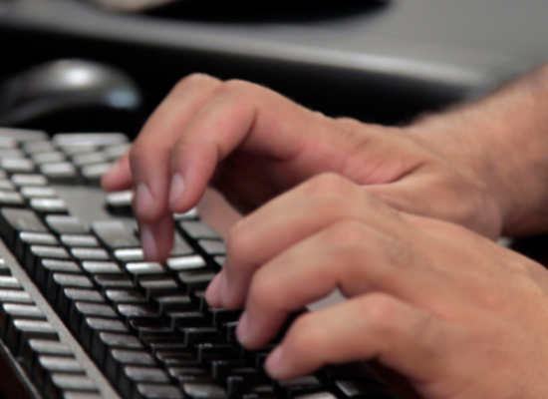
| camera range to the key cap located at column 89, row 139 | 0.53 m |
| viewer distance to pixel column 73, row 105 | 0.58 m |
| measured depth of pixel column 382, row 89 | 0.59 m |
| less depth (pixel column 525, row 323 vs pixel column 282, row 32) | pixel column 525, row 323 |
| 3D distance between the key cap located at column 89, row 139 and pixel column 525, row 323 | 0.25 m |
